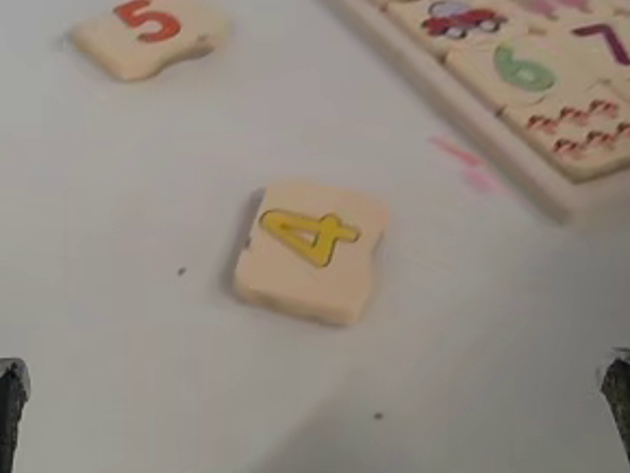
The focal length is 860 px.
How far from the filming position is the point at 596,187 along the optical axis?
0.226 metres

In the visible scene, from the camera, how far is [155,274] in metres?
0.177

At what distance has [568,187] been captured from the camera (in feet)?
0.727

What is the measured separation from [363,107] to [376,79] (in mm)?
15

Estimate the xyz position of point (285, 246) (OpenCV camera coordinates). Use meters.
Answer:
(-0.006, 0.002, 0.182)

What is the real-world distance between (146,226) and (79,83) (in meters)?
0.057

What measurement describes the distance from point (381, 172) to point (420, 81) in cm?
4.4

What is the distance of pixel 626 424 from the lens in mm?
100

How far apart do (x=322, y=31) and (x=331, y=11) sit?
12 millimetres

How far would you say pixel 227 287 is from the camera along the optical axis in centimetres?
17.8

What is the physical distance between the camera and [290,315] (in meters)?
0.175

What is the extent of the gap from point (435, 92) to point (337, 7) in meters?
0.049

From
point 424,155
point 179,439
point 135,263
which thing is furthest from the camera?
point 424,155

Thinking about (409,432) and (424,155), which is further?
(424,155)

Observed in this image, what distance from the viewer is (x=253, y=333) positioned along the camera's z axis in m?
0.170

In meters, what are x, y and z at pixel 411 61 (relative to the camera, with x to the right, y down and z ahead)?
(0.027, -0.050, 0.254)

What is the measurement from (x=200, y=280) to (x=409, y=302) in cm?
4.4

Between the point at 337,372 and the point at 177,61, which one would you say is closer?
the point at 337,372

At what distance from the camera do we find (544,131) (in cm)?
23.4

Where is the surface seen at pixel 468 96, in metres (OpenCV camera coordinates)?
(0.042, -0.039, 0.245)

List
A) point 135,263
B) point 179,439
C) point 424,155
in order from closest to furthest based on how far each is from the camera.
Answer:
point 179,439 → point 135,263 → point 424,155

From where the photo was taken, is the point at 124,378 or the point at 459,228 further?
the point at 459,228

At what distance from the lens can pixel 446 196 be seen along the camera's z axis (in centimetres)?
21.3
